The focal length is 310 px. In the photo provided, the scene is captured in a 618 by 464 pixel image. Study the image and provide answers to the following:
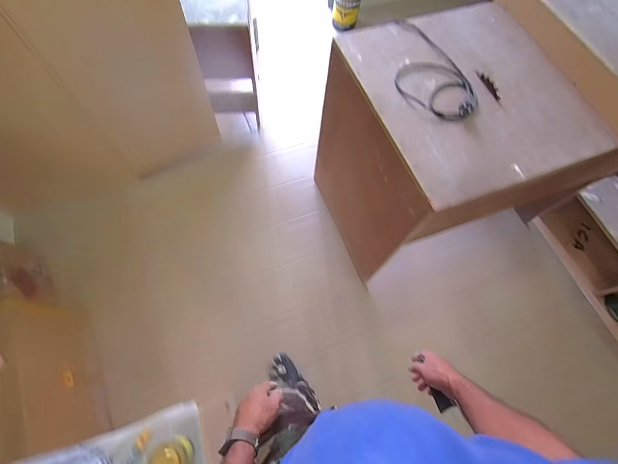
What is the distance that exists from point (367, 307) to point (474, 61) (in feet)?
3.155

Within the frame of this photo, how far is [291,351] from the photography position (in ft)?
4.292

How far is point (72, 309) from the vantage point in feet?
3.990

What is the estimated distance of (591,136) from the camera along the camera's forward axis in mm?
812

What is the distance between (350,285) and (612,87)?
103.0cm

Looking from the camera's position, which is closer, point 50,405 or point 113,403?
point 50,405

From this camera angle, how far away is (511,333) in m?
1.720

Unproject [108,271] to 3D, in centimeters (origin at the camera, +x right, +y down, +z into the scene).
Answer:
(-93.9, 18.6, 146.9)

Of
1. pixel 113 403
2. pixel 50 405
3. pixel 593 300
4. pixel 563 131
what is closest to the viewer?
pixel 563 131

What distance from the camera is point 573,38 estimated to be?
34.26 inches

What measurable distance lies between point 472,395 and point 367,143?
67.3cm

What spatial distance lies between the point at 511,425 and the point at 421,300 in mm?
1744

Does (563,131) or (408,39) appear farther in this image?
(408,39)

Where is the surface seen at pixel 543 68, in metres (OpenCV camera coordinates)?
(0.647, -0.451, 0.865)

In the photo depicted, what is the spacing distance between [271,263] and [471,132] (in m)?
0.931

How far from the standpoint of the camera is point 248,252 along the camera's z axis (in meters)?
1.401

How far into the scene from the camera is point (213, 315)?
131.5cm

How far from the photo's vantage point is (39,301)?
123.3 cm

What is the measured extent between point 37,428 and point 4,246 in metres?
0.699

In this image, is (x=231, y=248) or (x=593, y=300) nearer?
(x=231, y=248)

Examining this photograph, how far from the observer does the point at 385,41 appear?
910 mm

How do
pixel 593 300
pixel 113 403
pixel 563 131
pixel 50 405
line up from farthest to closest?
pixel 593 300 > pixel 113 403 > pixel 50 405 > pixel 563 131

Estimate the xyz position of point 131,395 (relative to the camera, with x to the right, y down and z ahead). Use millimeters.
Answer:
(-671, 616, 1184)
